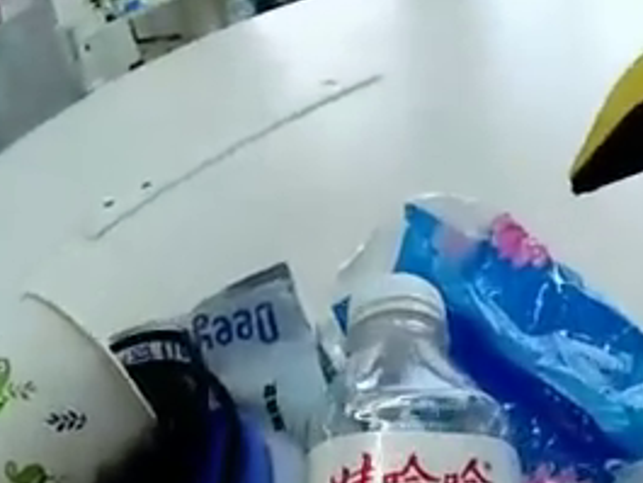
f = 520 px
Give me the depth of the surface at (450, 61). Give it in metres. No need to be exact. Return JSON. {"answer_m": 0.47}
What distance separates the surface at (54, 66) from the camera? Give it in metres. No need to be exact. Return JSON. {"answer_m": 1.00}
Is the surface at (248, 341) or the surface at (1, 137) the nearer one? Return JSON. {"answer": "surface at (248, 341)"}
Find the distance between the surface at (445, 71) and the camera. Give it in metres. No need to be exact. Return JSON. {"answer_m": 0.45}
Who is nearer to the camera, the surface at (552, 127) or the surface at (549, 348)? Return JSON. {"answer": "surface at (549, 348)"}
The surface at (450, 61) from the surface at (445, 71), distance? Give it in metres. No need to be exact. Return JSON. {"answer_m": 0.03}
